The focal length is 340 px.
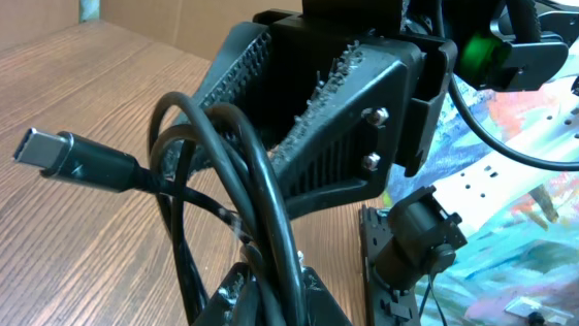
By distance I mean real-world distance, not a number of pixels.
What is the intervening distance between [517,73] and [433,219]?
23.1 cm

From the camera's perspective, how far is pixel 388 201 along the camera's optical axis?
3.730 ft

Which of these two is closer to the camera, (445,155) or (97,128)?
(97,128)

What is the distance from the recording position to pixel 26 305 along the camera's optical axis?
0.327 m

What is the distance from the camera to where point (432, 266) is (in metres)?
0.403

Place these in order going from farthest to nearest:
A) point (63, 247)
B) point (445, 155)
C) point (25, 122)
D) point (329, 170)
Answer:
1. point (445, 155)
2. point (25, 122)
3. point (63, 247)
4. point (329, 170)

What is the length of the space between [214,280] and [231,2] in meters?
0.676

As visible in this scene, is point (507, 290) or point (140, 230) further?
point (507, 290)

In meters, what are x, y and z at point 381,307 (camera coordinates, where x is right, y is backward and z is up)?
(0.123, -0.451, -0.194)

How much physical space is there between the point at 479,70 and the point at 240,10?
0.738 meters

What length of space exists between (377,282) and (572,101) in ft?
1.050

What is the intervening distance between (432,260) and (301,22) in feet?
1.127

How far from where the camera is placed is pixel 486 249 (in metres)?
1.232

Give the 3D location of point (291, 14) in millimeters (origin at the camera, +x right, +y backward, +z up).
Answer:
(1, -171, 75)

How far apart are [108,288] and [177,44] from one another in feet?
2.321

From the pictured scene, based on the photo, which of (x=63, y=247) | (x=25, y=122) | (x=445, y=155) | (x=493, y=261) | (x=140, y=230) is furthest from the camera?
(x=493, y=261)

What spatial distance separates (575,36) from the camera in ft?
0.754

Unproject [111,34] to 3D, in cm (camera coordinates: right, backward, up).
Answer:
(-45.0, -83.1, 32.5)

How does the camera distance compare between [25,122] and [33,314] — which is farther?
[25,122]

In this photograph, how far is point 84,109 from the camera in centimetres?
58.1

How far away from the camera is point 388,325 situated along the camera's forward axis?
0.434 metres

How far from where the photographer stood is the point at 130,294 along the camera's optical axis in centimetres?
37.1

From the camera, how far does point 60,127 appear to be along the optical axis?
0.528m
